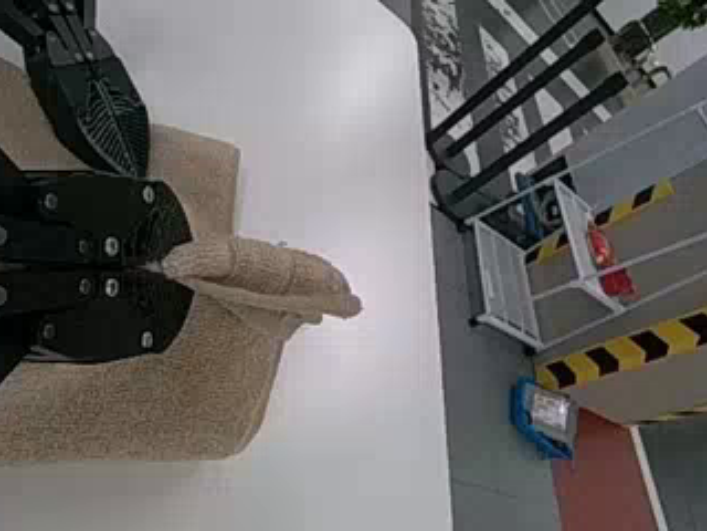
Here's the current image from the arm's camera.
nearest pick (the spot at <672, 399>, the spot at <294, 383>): The spot at <294, 383>.
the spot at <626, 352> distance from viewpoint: 1.89 metres.
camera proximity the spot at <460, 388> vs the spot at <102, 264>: The spot at <102, 264>.
